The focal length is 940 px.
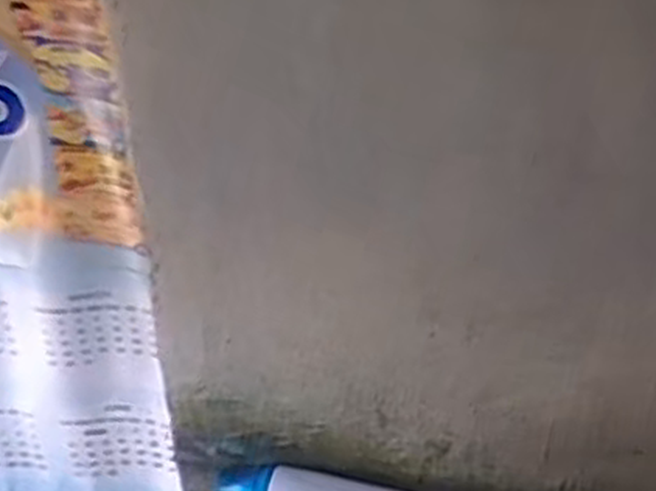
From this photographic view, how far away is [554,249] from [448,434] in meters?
0.15

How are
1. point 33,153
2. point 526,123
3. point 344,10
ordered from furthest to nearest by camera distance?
point 33,153, point 526,123, point 344,10

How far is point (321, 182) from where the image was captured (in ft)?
1.76

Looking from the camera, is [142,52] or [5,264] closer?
[142,52]

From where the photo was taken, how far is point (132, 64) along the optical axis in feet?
1.61

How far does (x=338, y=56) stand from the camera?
48.5cm

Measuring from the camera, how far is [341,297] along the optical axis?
0.57 meters

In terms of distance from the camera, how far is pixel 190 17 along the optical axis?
474 mm

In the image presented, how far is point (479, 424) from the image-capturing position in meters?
0.62

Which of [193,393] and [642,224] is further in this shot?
[193,393]

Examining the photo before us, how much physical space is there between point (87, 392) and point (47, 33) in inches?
10.88

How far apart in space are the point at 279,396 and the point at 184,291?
0.329 ft

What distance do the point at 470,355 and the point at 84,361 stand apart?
0.891ft

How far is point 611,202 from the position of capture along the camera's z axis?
21.28 inches

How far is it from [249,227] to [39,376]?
0.24m

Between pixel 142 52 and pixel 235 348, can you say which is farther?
pixel 235 348

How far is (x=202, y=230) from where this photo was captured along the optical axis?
55.0 centimetres

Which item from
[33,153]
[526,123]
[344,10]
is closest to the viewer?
[344,10]

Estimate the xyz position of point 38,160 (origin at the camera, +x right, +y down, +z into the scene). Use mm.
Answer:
(-185, -55, 585)

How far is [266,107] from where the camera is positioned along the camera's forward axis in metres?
0.51

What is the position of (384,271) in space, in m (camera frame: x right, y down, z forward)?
(0.033, 0.015, 0.569)

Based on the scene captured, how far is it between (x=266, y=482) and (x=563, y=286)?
229 millimetres

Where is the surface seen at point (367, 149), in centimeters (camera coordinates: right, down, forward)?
(2.1, -5.2, 52.4)
